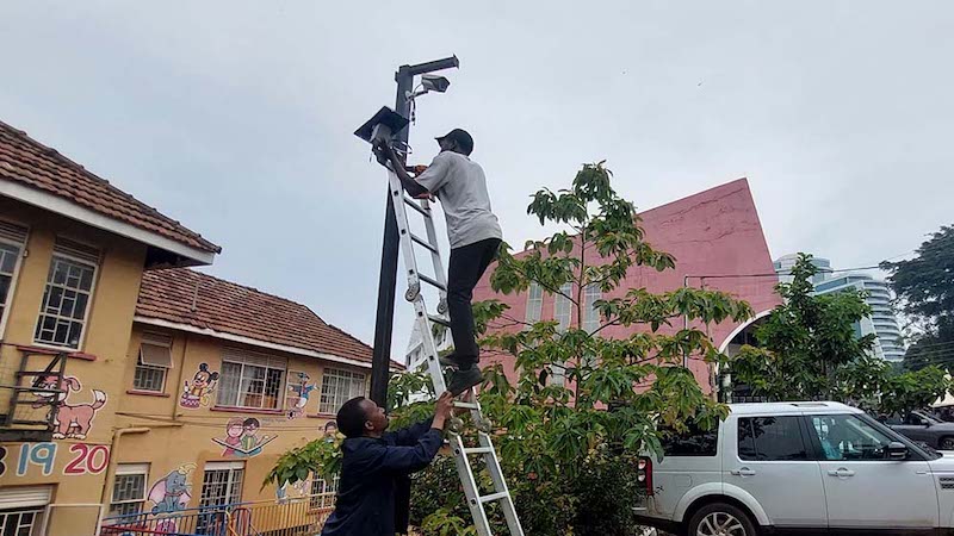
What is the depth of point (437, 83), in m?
4.51
